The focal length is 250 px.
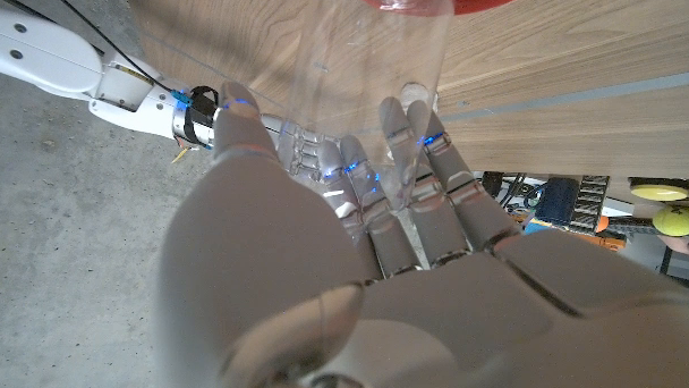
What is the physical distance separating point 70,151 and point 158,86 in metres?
0.488

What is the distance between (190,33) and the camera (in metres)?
0.437

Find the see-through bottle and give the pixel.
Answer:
[367, 68]

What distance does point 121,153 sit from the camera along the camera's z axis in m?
0.652

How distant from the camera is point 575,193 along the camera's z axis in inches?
23.80

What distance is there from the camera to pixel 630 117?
300mm

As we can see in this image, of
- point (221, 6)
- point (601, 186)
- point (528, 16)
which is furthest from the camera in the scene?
point (601, 186)

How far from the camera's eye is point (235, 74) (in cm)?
54.6

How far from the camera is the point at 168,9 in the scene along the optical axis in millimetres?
387

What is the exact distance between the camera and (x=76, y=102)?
1.960 feet

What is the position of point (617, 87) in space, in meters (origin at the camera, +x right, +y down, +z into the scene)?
(0.280, -0.099, 0.267)

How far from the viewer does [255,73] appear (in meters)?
0.508

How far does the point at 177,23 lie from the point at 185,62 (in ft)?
0.572

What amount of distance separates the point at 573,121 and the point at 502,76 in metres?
0.130

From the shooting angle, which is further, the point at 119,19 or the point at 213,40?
the point at 119,19

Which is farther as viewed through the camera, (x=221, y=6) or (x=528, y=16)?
(x=221, y=6)

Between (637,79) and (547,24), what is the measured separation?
114 mm

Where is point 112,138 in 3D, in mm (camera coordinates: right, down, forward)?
(-593, -128, 640)
